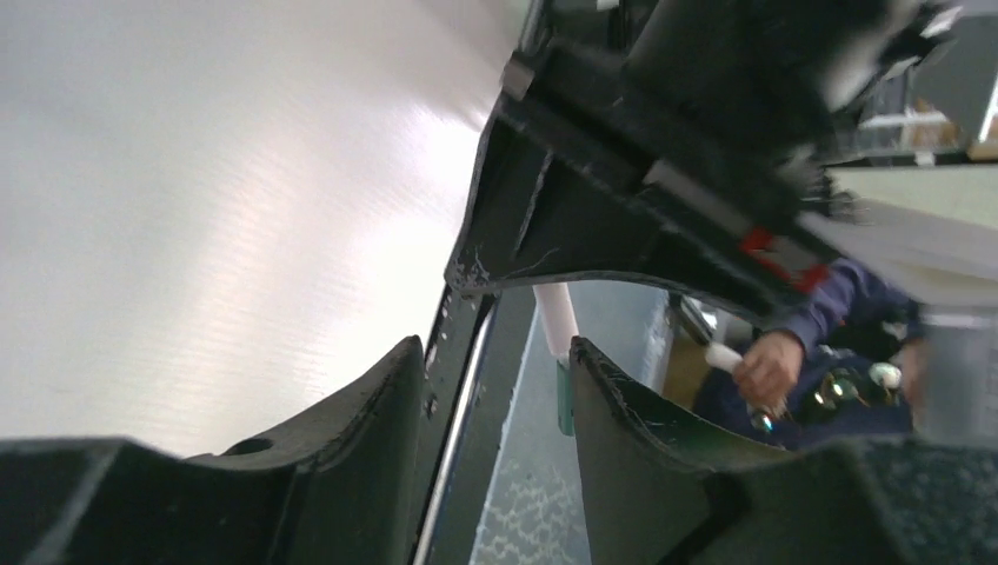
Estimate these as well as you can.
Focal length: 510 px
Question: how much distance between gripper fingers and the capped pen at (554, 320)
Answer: That's about 0.046 m.

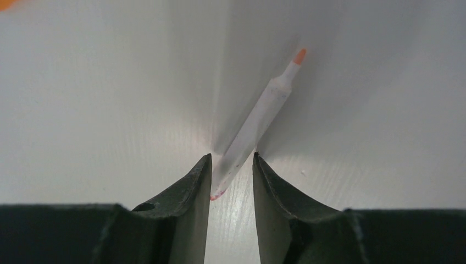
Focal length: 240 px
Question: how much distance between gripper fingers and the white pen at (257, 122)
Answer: That's about 0.028 m.

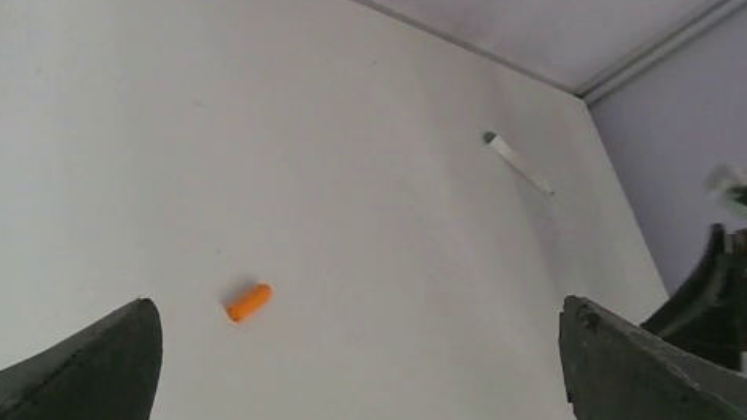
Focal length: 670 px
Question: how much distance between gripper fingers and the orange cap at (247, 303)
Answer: That's about 0.273 m.

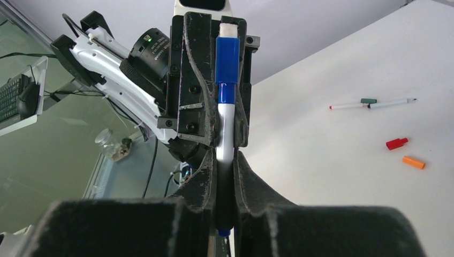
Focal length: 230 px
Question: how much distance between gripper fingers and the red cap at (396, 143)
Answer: That's about 0.422 m.

